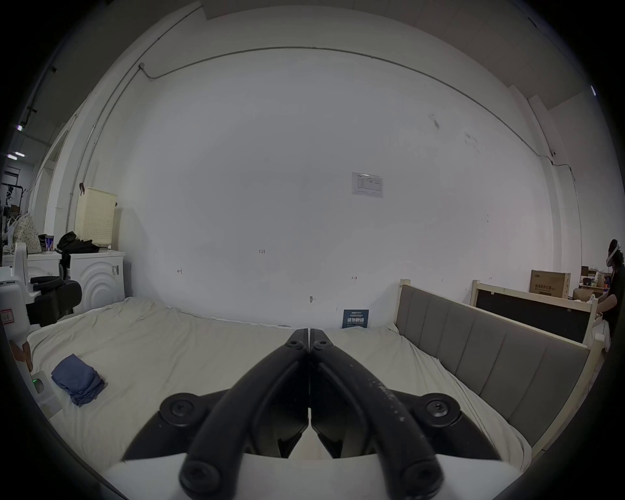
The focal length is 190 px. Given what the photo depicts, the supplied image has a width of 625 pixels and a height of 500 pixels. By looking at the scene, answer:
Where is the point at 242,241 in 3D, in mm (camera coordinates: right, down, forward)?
(-457, -63, 1150)

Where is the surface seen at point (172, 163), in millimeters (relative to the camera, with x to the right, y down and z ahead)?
(-1150, -709, 1114)

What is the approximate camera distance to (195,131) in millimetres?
1118

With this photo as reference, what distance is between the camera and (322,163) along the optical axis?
1.175 metres

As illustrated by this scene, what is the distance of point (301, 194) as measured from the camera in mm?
1169

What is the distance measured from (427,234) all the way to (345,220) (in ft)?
2.123

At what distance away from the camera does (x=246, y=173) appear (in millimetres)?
1148

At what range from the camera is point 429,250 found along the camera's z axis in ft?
3.964

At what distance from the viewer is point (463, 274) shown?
1.223 metres

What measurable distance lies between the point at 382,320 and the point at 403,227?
673 mm

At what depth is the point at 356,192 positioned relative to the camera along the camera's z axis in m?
1.187

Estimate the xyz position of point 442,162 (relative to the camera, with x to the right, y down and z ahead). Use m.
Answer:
(1.117, -0.757, 1.223)

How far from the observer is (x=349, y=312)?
1179mm

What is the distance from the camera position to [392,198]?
119.9cm

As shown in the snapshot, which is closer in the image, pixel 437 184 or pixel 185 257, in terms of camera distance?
pixel 185 257

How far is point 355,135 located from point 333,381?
4.855 ft

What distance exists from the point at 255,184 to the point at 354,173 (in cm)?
67.8

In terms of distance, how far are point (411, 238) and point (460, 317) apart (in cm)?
75.7

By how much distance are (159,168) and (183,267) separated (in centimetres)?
90.4

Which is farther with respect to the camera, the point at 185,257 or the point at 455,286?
the point at 455,286
